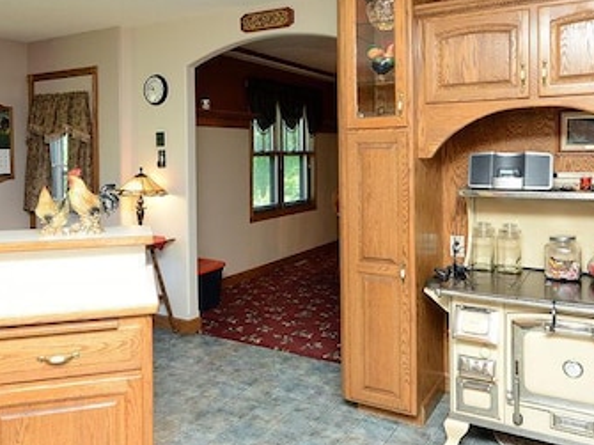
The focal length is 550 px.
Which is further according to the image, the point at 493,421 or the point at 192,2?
the point at 192,2

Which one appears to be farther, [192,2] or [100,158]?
[100,158]

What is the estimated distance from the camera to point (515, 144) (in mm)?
3150

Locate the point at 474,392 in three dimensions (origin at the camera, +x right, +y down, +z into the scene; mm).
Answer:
(877, 833, 2854)

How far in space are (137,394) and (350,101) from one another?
1897 mm

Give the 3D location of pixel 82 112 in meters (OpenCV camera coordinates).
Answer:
(-1.93, -0.99, 4.80)

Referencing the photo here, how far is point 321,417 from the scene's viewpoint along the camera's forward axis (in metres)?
3.22

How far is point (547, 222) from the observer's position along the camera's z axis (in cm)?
314

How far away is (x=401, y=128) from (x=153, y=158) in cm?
250

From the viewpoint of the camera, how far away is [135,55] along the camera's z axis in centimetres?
461

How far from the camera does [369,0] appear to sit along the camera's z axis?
2982mm

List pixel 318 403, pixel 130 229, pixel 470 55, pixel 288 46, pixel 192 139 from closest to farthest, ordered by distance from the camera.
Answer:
1. pixel 130 229
2. pixel 470 55
3. pixel 318 403
4. pixel 192 139
5. pixel 288 46

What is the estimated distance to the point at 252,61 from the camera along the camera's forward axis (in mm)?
6124

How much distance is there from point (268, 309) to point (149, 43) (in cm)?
269

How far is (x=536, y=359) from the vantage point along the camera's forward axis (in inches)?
107

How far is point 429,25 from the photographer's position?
2843 mm

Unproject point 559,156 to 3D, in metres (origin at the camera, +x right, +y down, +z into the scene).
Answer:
(1.45, -0.37, 3.05)

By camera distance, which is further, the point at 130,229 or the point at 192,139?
the point at 192,139

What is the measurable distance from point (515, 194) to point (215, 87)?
370cm

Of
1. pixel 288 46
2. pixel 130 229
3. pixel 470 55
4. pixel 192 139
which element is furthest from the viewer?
pixel 288 46

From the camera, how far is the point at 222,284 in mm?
6189

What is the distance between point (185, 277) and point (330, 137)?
14.1 feet

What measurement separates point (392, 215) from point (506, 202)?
2.41ft
